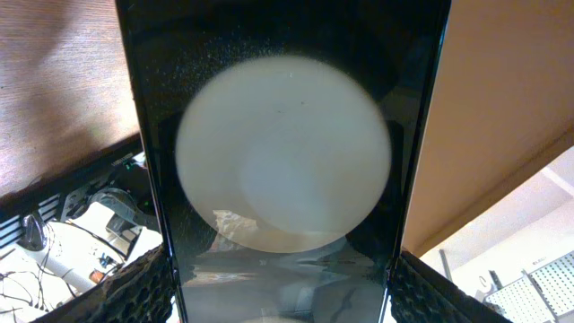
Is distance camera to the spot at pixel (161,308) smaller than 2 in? no
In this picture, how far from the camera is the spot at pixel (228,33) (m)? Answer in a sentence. In this image, the depth of the spot at pixel (228,33) is roughly 0.066 m.
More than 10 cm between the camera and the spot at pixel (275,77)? no
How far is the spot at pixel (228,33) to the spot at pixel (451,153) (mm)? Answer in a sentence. distance from the spot at pixel (228,33) to the spot at pixel (451,153) is roughly 856 mm
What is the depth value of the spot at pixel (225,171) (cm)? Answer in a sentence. From where the picture was taken, the spot at pixel (225,171) is about 7.8 cm away.
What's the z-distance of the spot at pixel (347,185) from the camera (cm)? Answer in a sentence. In camera coordinates, the spot at pixel (347,185) has a depth of 8.0 cm.
